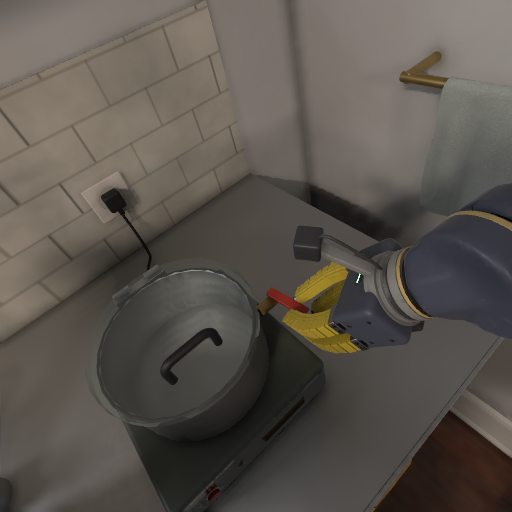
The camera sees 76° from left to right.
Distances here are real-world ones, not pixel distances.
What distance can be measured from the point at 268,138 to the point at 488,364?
89.4 centimetres

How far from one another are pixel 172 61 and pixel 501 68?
0.553 metres

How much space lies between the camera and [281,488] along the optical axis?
417 millimetres

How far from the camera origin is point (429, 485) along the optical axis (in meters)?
1.082

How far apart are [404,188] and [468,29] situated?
340 millimetres

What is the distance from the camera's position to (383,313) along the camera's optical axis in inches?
10.89

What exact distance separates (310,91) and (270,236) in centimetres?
40.6

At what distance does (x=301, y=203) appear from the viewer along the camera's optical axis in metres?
0.765

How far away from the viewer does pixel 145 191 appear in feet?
2.343

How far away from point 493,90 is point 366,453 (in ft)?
1.688

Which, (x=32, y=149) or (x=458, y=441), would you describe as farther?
(x=458, y=441)

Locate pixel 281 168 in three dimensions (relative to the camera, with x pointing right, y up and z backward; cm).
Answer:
(7.5, 25.7, -96.0)

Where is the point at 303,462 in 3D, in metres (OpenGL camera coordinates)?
(0.062, -0.271, -0.430)

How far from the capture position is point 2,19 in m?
0.455

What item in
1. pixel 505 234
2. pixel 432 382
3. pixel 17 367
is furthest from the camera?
pixel 17 367

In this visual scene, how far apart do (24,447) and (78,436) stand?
9.2cm

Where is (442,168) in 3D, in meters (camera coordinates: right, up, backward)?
(0.325, 0.153, -0.571)

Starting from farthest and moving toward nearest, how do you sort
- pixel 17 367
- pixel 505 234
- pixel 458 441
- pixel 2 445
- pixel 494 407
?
pixel 458 441 → pixel 494 407 → pixel 17 367 → pixel 2 445 → pixel 505 234

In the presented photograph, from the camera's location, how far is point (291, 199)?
78.1 cm

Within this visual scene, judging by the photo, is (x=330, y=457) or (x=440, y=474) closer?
(x=330, y=457)

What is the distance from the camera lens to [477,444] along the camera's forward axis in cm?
112.6

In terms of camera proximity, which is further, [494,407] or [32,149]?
[494,407]

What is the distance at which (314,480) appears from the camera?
0.415 meters
